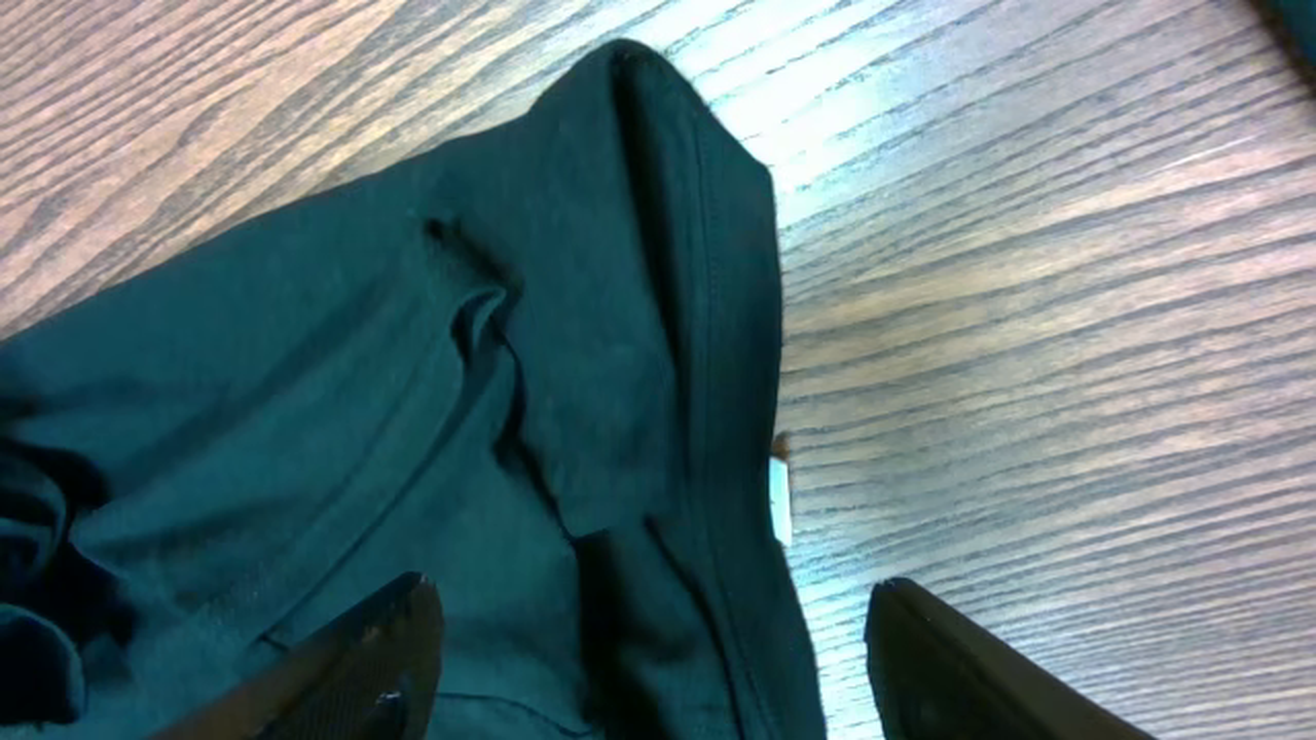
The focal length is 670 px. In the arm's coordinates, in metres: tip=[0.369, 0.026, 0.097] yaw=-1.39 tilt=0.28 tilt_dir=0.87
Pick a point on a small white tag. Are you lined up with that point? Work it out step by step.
Small white tag: at (778, 473)
Spot straight below the gripper: (714, 422)
Gap right in the picture ≈ 0.018 m
Gap up in the picture ≈ -0.017 m
Picture right, in the arm's axes = (cos(yaw), sin(yaw)) = (cos(-1.39), sin(-1.39)) = (0.180, -0.984)
Picture up, in the arm's axes = (-sin(yaw), cos(yaw)) = (0.984, 0.180)
Move = gap right × picture right + gap up × picture up = 0.018 × (0.180, -0.984) + (-0.017) × (0.984, 0.180) = (-0.013, -0.021) m
Target = tip + move = (0.369, 0.026) + (-0.013, -0.021) = (0.356, 0.005) m
Distance to move = √((-0.013)² + (-0.021)²) = 0.025 m
Lined up (within 0.02 m)? 0.025 ≥ 0.02, so no
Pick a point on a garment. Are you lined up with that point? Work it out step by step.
Garment: at (436, 381)
Spot straight below the gripper: (714, 422)
Gap right in the picture ≈ -0.078 m
Gap up in the picture ≈ 0.010 m
Picture right, in the arm's axes = (cos(yaw), sin(yaw)) = (cos(-1.39), sin(-1.39)) = (0.180, -0.984)
Picture up, in the arm's axes = (-sin(yaw), cos(yaw)) = (0.984, 0.180)
Move = gap right × picture right + gap up × picture up = -0.078 × (0.180, -0.984) + 0.010 × (0.984, 0.180) = (-0.004, 0.079) m
Target = tip + move = (0.369, 0.026) + (-0.004, 0.079) = (0.365, 0.105) m
Distance to move = √((-0.004)² + 0.079²) = 0.079 m
Lined up (within 0.02 m)? 0.079 ≥ 0.02, so no
